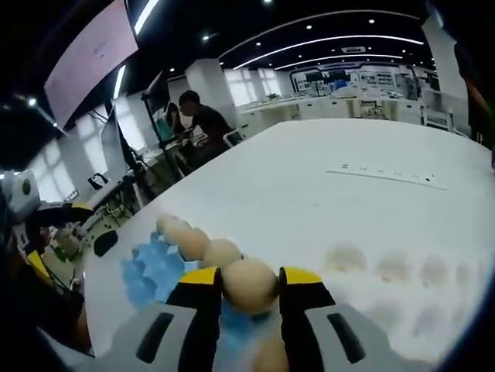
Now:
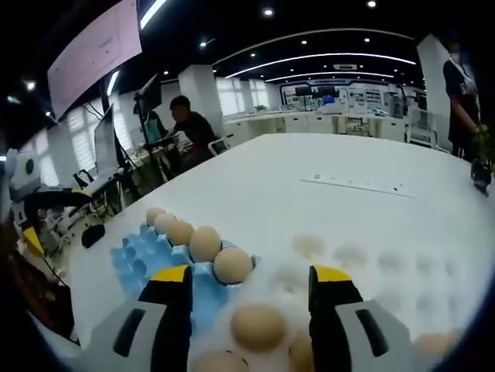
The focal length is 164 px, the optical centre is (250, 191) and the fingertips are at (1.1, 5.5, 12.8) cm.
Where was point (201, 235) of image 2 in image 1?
[217, 247]
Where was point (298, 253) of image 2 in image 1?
[333, 266]
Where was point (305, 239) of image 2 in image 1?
[340, 248]
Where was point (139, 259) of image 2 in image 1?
[148, 276]
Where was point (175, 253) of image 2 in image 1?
[188, 270]
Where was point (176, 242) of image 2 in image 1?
[188, 255]
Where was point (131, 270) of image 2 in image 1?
[142, 286]
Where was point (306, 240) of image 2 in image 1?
[341, 250]
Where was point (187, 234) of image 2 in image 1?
[201, 245]
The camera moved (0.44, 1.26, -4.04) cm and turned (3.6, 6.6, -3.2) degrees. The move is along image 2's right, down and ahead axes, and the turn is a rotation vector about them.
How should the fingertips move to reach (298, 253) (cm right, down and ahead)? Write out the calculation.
Same point in image 1: (333, 266)
Lens distortion: too large to triangulate
Depth ≈ 16.7 cm
Right of the camera ≈ 5.4 cm
Down from the camera ≈ 6.9 cm
From the fingertips = (right, down, depth) - fingertips = (5.4, 6.9, 16.7) - (1.1, 5.5, 12.8) = (4.3, 1.4, 3.9) cm
Would closing now pinch that exact spot? no
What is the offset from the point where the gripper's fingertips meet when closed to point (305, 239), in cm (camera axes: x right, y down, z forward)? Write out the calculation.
Same point in image 1: (340, 248)
Lens distortion: too large to triangulate
Depth ≈ 18.8 cm
Right of the camera ≈ 6.9 cm
Down from the camera ≈ 5.8 cm
From the fingertips = (right, down, depth) - fingertips = (6.9, 5.8, 18.8) - (1.1, 5.5, 12.8) = (5.8, 0.3, 6.0) cm
Would closing now pinch that exact spot? no
